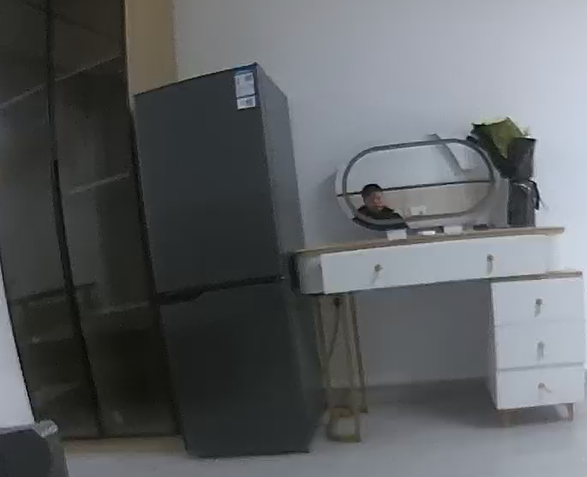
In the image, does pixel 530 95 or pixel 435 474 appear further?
pixel 530 95

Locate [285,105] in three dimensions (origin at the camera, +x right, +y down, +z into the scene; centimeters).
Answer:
(-3.9, -55.6, 215.4)

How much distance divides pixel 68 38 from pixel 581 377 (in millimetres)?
2403

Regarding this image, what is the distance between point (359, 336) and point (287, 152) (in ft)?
2.757

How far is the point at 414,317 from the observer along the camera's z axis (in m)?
2.187

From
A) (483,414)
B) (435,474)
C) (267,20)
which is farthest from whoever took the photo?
(267,20)

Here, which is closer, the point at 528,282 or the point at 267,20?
the point at 528,282

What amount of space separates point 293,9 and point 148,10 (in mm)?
627

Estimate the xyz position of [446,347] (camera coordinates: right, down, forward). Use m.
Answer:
(0.653, 0.453, 2.163)

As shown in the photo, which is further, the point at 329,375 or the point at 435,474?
the point at 329,375

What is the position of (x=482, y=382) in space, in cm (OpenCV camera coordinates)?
(82.2, 60.1, 212.3)

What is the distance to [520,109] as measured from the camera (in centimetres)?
205.1

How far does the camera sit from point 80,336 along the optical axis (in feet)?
6.656

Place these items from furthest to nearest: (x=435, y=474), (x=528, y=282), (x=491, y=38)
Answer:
(x=491, y=38)
(x=528, y=282)
(x=435, y=474)

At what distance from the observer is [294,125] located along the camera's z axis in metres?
2.253

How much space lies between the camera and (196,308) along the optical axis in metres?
1.810

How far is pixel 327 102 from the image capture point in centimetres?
222.3

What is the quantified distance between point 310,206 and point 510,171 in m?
0.828

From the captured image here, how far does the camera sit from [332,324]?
7.231 feet

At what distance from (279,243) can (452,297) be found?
32.86 inches

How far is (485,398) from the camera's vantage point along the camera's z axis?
203.9cm

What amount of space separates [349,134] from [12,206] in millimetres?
1462

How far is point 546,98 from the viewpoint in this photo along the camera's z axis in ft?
6.644
